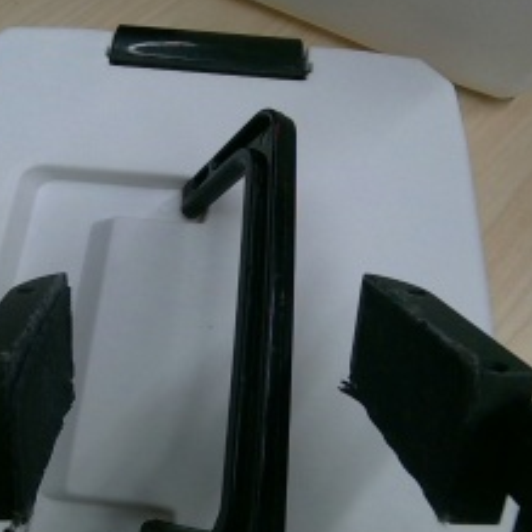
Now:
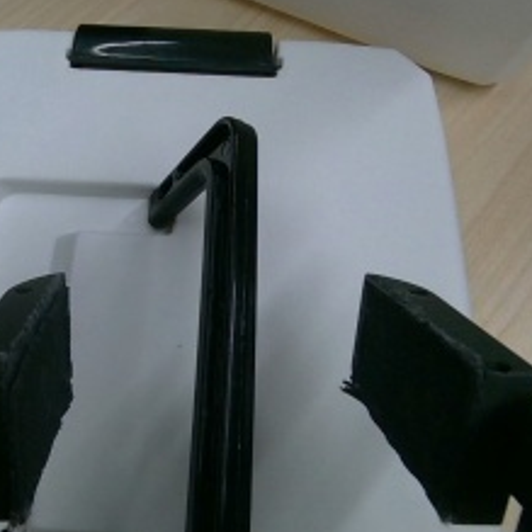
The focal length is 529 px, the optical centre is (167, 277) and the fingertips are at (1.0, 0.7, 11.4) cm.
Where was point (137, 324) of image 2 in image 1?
[169, 307]
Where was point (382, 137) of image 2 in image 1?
[406, 140]
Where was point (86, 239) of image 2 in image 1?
[122, 224]
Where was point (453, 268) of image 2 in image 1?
[472, 268]
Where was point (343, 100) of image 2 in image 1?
[370, 104]
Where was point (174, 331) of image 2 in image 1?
[205, 314]
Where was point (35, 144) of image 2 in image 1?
[74, 134]
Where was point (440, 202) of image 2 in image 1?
[461, 204]
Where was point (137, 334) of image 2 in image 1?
[169, 316]
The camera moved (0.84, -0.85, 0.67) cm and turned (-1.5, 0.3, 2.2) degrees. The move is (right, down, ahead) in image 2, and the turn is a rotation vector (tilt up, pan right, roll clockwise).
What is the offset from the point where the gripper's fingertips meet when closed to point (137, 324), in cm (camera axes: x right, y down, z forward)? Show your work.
Same point in image 1: (169, 307)
Lens distortion: small
Corrected for the turn = (169, 307) rotated by (1.5, -0.3, -2.2) degrees = (167, 293)
Disparity in y = 293 - 324 = -31 px
Pixels from centre = 293 - 277 = 16 px
Depth = (focal length · move down - pixels from centre · move ahead) / disparity = (529 · (-0.85) - 16 · 0.67) / (-31) = (-449.65 - 10.72) / (-31) = -460.37 / (-31) = 14.9 cm
Right of the camera = (x - centre x) · depth / focal length = (137 - 167) · 14.9 / 529 = -0.8 cm
Down from the camera = (y - centre y) · depth / focal length = (324 - 277) · 14.9 / 529 = 1.3 cm
Offset = (right, down, depth) - fingertips = (-0.8, 1.3, 14.9) - (1.0, 0.7, 11.4) = (-1.8, 0.6, 3.5) cm
Between the fingers? no
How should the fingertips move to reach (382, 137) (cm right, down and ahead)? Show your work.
Same point in image 1: (406, 140)
Lens distortion: small
Corrected for the turn = (406, 140) rotated by (1.5, -0.3, -2.2) degrees = (399, 116)
Disparity in y = 116 - 137 = -21 px
Pixels from centre = 116 - 277 = -161 px
Depth = (focal length · move down - pixels from centre · move ahead) / disparity = (529 · (-0.85) - (-161) · 0.67) / (-21) = (-449.65 - (-107.87)) / (-21) = -341.78 / (-21) = 16.3 cm
Right of the camera = (x - centre x) · depth / focal length = (382 - 167) · 16.3 / 529 = 6.6 cm
Down from the camera = (y - centre y) · depth / focal length = (137 - 277) · 16.3 / 529 = -4.3 cm
Offset = (right, down, depth) - fingertips = (6.6, -4.3, 16.3) - (1.0, 0.7, 11.4) = (5.6, -5.0, 4.9) cm
Between the fingers? no
